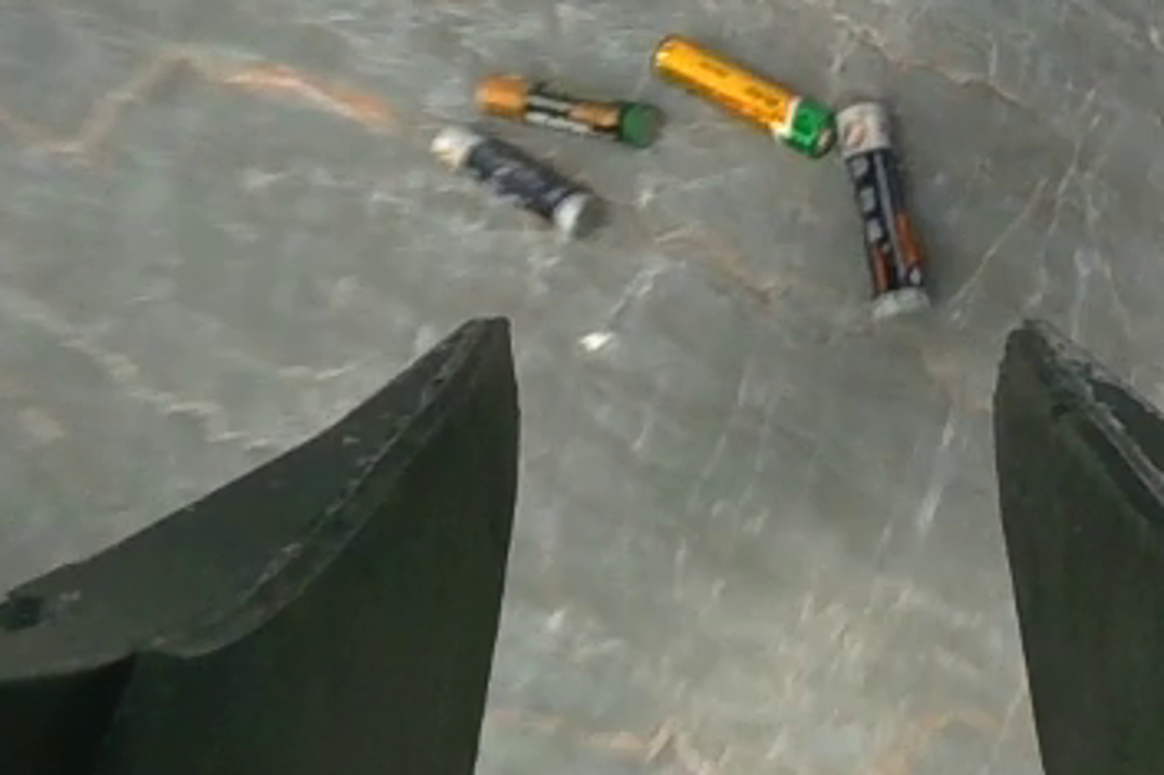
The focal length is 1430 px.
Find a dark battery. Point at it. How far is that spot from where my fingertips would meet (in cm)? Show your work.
Where the fingertips would meet: pixel (755, 347), depth ≈ 15.0 cm
Dark battery: pixel (898, 281), depth ≈ 26.9 cm
Forward = object depth − fingertip depth = 26.9 − 15.0 = 11.9 cm
Right of the fingertips ≈ 2.6 cm
Down from the fingertips ≈ 0.1 cm
Straight-line distance = √(forward² + right² + down²) = √(11.9² + 2.6² + 0.1²) = 12.2 cm
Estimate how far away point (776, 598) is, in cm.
27.7
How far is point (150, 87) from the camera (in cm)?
37.4
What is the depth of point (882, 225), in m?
0.271
